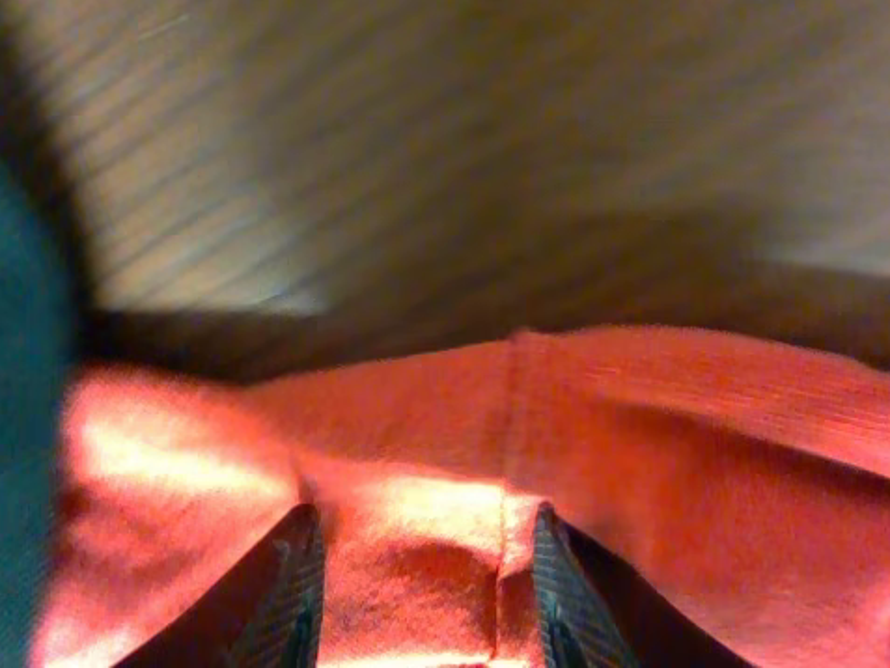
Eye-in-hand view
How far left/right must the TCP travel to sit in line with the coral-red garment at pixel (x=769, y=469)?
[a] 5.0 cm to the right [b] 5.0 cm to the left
a
